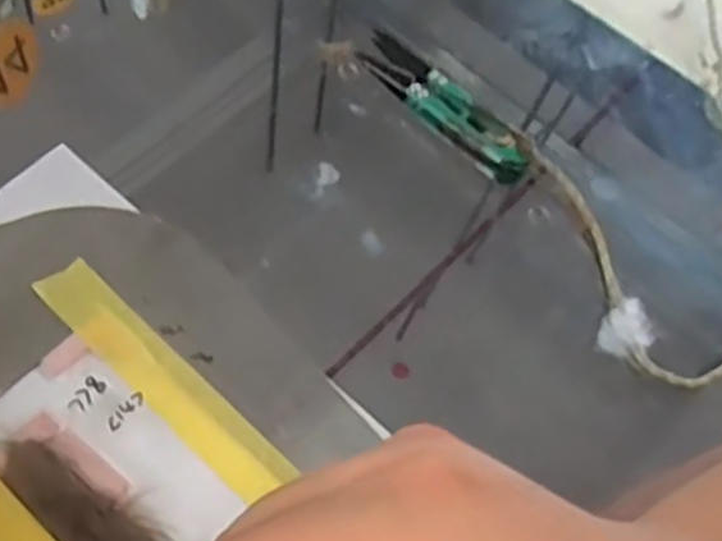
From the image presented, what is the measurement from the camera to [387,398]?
1.117ft

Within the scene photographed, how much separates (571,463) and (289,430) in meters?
0.12

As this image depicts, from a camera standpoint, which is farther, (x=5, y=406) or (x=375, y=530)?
(x=5, y=406)

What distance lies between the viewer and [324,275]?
0.36m

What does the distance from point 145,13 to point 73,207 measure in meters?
0.13

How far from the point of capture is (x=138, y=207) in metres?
0.37

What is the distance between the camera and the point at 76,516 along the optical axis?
0.28m

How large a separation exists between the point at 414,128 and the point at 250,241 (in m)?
0.10

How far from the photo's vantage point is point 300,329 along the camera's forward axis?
0.35 metres

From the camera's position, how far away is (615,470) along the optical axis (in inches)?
13.43

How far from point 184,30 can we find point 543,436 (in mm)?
271

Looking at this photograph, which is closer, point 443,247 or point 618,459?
point 618,459

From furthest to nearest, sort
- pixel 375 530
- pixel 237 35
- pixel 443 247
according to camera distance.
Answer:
pixel 237 35 > pixel 443 247 > pixel 375 530

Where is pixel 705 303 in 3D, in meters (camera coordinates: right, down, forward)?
(0.158, 0.016, 0.385)

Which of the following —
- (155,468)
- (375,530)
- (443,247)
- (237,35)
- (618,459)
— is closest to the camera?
(375,530)

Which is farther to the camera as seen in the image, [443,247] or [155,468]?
[443,247]

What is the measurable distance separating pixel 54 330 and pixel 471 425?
183 mm

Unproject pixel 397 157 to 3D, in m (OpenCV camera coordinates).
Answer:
(0.017, -0.054, 0.397)

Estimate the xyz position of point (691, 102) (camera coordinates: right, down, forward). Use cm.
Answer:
(16.9, -8.5, 43.9)

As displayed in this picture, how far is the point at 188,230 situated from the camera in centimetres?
36.2

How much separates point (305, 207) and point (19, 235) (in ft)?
0.43

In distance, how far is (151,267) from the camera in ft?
1.16

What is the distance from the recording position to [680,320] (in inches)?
14.74
